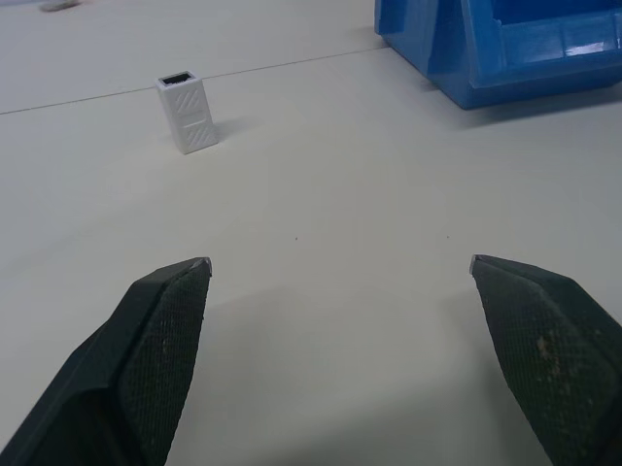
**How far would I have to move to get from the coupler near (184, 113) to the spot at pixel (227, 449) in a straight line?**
Looks like 15.9 cm.

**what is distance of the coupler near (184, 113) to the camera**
That's 19.2 cm.

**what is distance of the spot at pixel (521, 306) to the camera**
7.7 cm, roughly.

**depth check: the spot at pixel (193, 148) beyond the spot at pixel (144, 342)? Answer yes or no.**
Yes.

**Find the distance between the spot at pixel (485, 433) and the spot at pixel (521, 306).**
It's about 3.3 cm.

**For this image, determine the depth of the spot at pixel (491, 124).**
That's 20.0 cm.

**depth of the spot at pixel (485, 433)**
Looks like 8.8 cm.

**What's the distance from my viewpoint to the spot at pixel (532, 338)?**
The depth is 7.4 cm.

